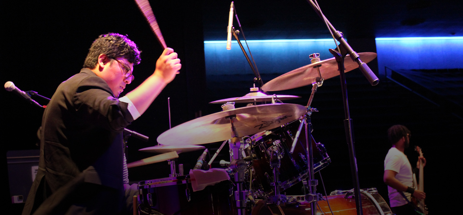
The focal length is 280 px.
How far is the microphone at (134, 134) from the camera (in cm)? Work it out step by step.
Edges: (123, 131), (148, 139)
Actual span across the view ~ 25.3 cm
Span in pixels = sqrt((148 - 123)**2 + (139 - 131)**2) = 26 px
Depth = focal length * actual span / span in pixels = 280 * 25.3 / 26 = 272.5 cm
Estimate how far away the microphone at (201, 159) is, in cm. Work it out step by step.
Edges: (207, 148), (196, 169)
Actual span across the view ~ 17.5 cm
Span in pixels = sqrt((207 - 196)**2 + (169 - 148)**2) = 24 px
Depth = focal length * actual span / span in pixels = 280 * 17.5 / 24 = 204.2 cm
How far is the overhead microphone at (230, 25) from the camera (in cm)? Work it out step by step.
Edges: (231, 1), (228, 49)
Actual span across the view ~ 38.9 cm
Span in pixels = sqrt((231 - 228)**2 + (49 - 1)**2) = 48 px
Depth = focal length * actual span / span in pixels = 280 * 38.9 / 48 = 226.9 cm
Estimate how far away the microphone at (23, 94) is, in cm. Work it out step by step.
Edges: (7, 81), (43, 107)
Actual span across the view ~ 36.8 cm
Span in pixels = sqrt((43 - 7)**2 + (107 - 81)**2) = 44 px
Depth = focal length * actual span / span in pixels = 280 * 36.8 / 44 = 234.2 cm
